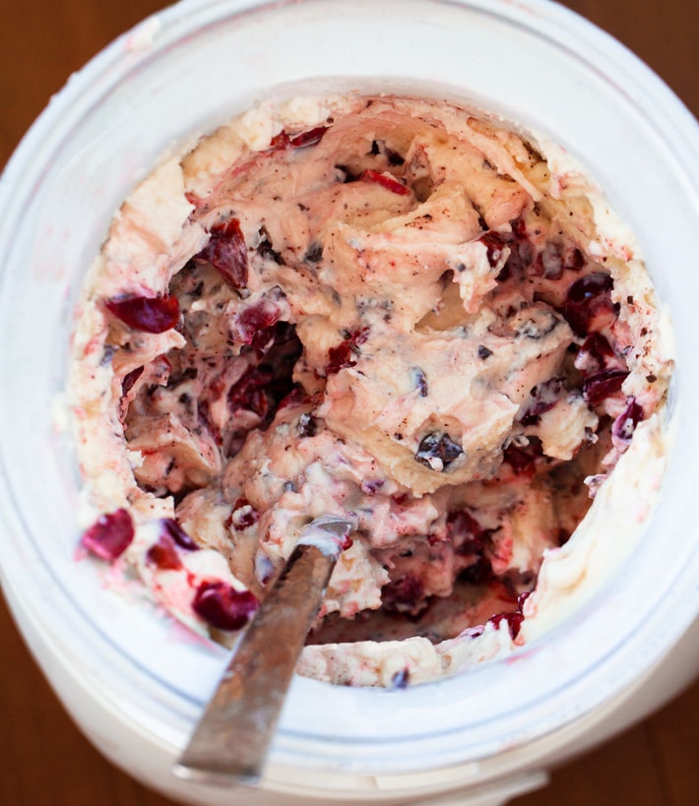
The span of the frozen yogurt from edge to edge is 12.8 centimetres.
The physical length of the red berry piece at (146,312) comes to roughly 1.4 centimetres.
From the camera's viewpoint, the closer of the metal spoon and the frozen yogurt is the metal spoon.
